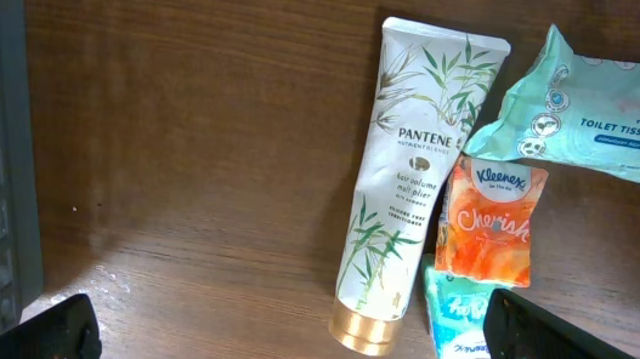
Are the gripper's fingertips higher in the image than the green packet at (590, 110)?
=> nope
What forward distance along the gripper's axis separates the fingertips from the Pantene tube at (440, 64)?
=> roughly 16.8 cm
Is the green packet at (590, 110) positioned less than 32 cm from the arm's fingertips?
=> yep
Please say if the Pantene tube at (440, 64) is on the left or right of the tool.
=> right
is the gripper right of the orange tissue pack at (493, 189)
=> nope
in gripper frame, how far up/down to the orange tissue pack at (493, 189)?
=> down by 4.1 cm
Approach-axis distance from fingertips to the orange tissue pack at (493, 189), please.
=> roughly 14.0 cm
